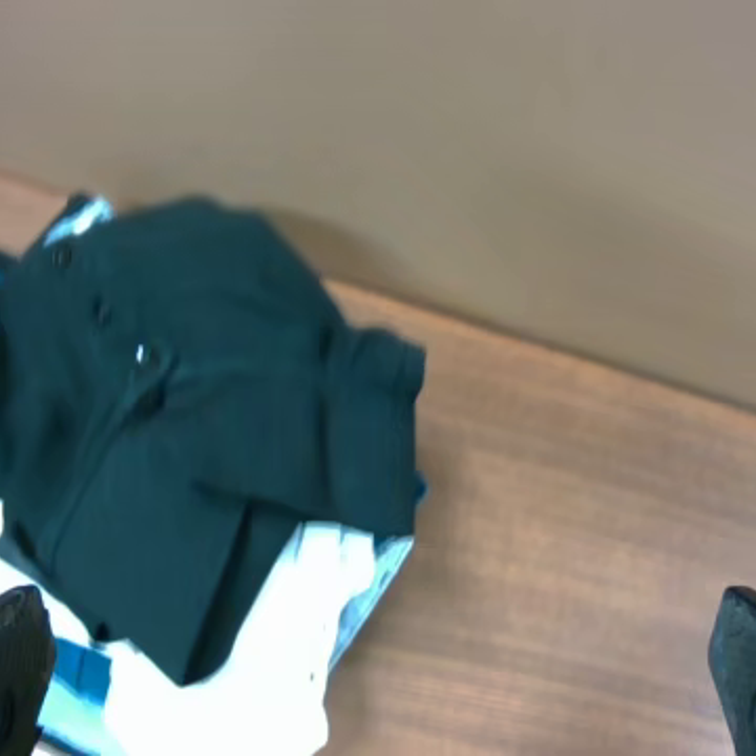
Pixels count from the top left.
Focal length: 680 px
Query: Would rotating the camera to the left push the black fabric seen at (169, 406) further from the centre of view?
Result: no
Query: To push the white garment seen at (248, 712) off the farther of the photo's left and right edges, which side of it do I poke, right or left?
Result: left
